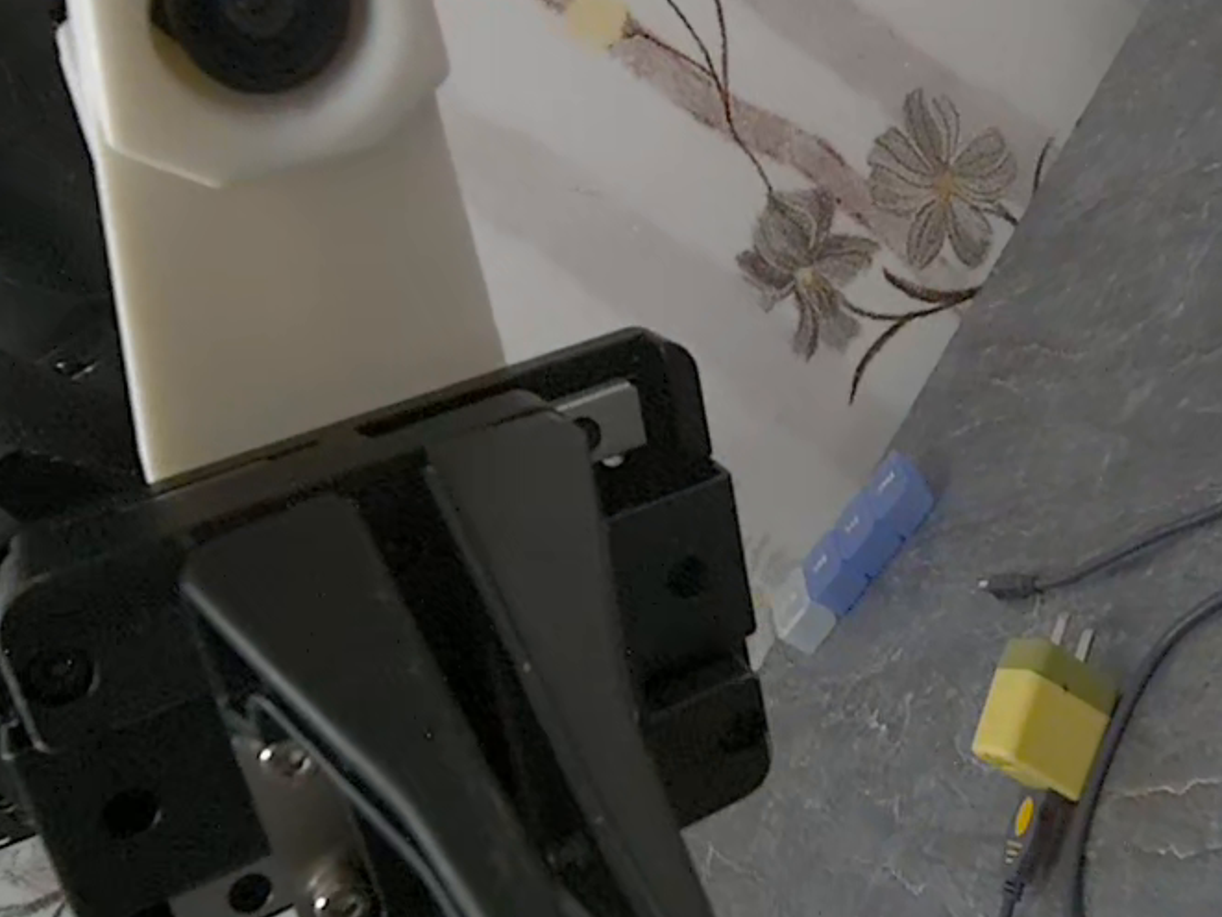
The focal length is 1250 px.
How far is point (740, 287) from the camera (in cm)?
80.0
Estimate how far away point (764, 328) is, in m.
0.809
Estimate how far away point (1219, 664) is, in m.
0.444
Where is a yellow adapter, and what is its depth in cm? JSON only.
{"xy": [1039, 733], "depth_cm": 45.8}
